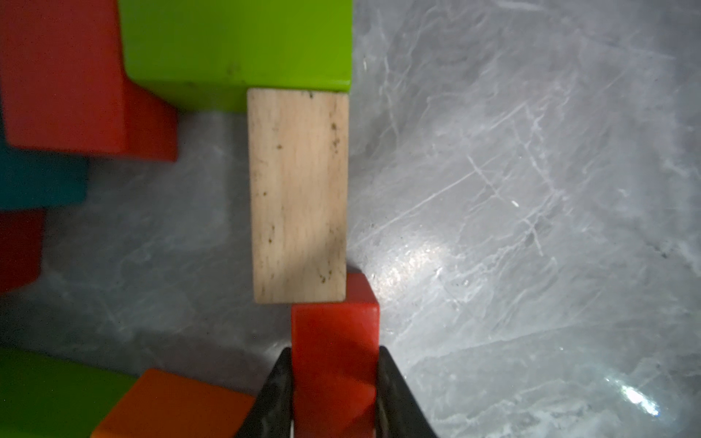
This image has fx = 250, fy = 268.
1. Judging by the image, how wide do you think the wood bar at (299, 197) is (centimeters)?
Something like 2.9 centimetres.
2. How far off is the red block from whoever took this picture (centimeters)?
Maybe 7.9 centimetres.
3. What's the z-distance of the green bar at (237, 45) from the camera (centimeters)?
Its depth is about 6.6 centimetres.
4. For this image, determine the depth of the wood bar at (299, 197). Use centimeters.
It's 7.3 centimetres away.
